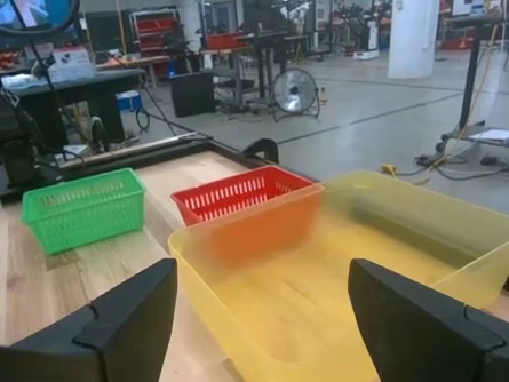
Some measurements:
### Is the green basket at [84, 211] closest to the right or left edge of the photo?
Left

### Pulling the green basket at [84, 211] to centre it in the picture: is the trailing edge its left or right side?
Left

